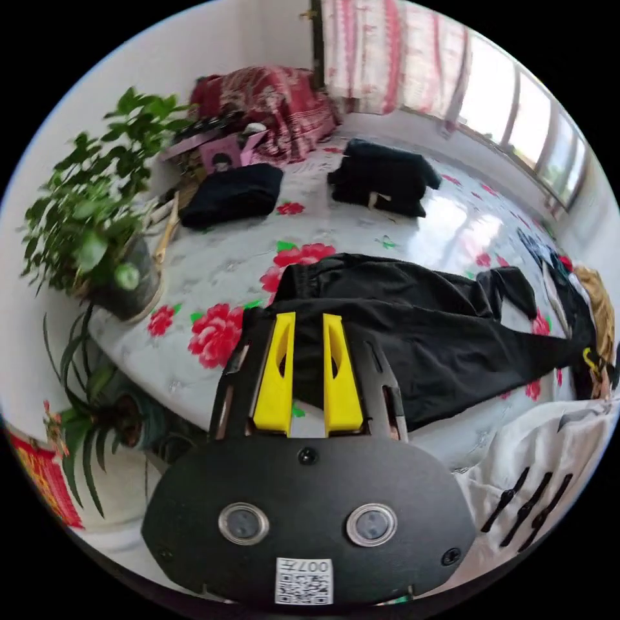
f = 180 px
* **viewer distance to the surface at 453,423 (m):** 0.215
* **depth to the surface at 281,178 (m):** 0.500
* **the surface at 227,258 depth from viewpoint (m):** 0.381
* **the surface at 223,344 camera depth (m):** 0.289
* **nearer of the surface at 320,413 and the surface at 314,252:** surface at 320,413
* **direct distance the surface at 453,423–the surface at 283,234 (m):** 0.523
